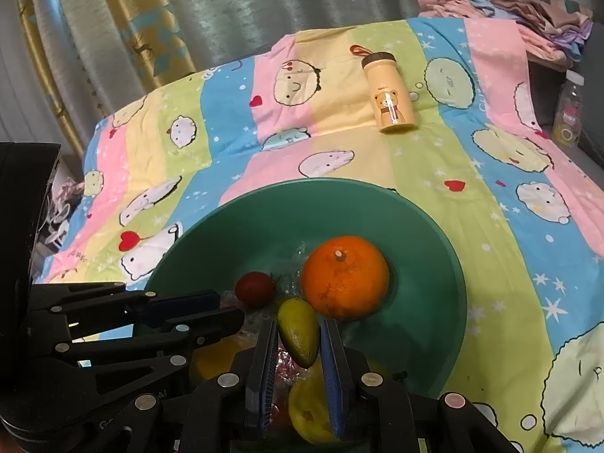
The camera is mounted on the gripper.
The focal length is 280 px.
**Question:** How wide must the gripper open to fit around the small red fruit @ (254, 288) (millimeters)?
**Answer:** 34

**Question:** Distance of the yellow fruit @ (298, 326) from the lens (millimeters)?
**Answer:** 116

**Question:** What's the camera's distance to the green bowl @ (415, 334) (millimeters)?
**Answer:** 174

